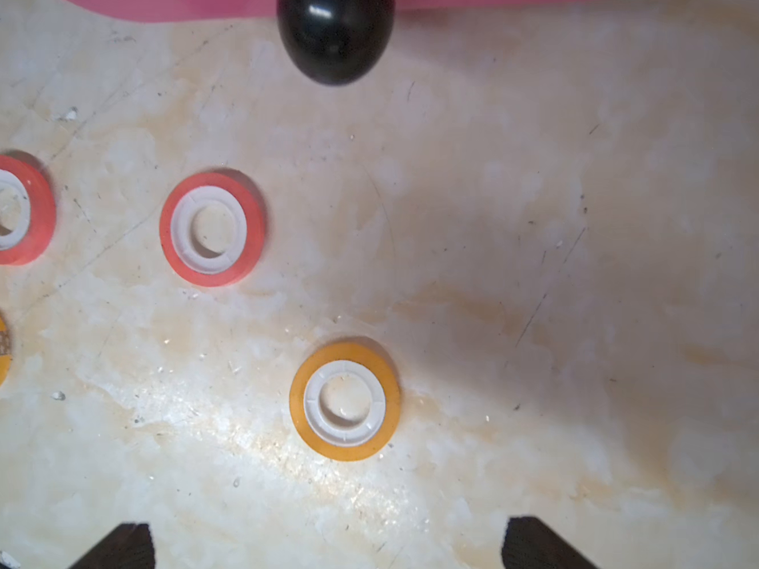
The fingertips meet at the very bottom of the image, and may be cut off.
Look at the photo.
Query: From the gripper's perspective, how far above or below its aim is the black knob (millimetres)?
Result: Up by 108mm.
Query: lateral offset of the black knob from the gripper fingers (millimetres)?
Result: Right by 2mm.
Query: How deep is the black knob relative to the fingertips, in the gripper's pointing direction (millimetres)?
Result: About 52mm.
